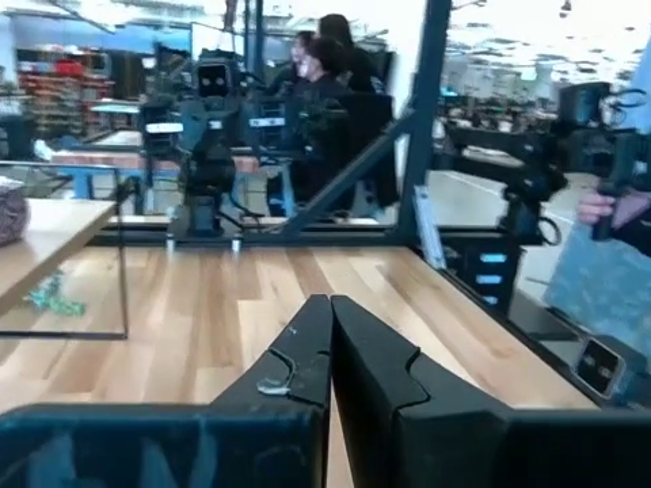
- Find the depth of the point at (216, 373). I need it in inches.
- Looks like 17 in.
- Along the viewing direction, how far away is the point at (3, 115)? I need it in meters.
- About 3.23 m from the camera.
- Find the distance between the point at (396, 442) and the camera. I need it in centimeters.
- It's 6 cm away.
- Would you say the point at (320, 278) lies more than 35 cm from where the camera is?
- yes
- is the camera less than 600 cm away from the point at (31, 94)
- yes
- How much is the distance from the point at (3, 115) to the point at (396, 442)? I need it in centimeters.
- The distance is about 418 cm.
